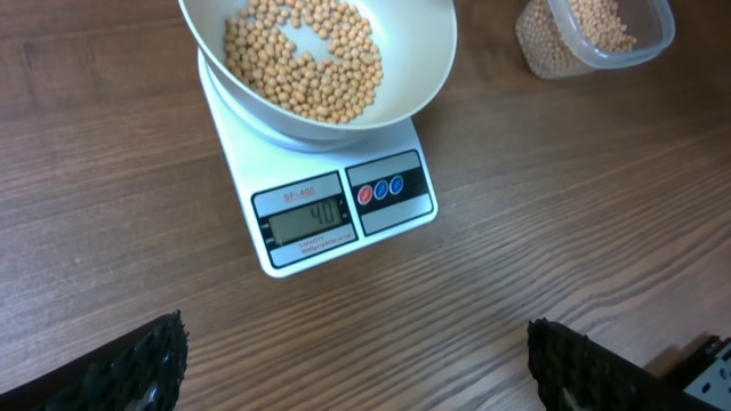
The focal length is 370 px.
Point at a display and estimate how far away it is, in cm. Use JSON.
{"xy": [308, 220], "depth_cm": 27.2}
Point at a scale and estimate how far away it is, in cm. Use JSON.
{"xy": [331, 198], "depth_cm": 27.8}
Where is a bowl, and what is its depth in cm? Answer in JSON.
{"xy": [415, 24], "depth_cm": 26.7}
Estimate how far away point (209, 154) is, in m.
0.271
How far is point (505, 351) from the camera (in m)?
0.330
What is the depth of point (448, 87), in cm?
36.1
